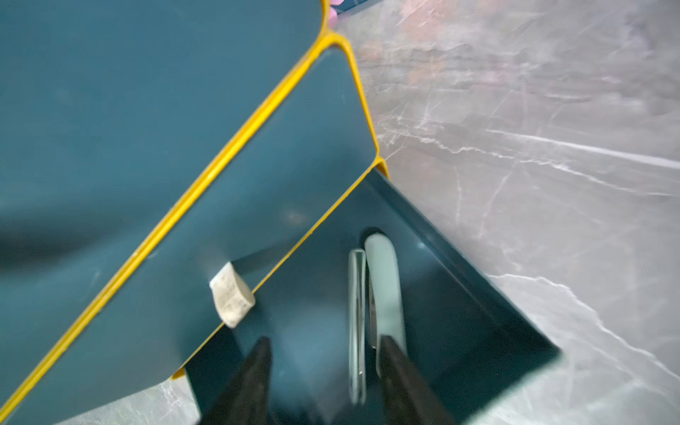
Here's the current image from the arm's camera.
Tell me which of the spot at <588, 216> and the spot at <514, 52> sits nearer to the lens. spot at <588, 216>
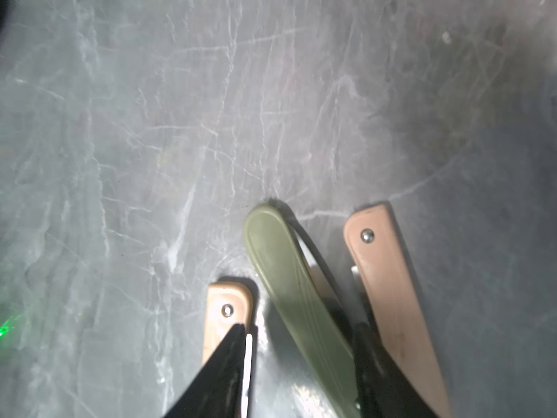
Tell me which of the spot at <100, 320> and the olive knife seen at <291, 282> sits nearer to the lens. olive knife seen at <291, 282>
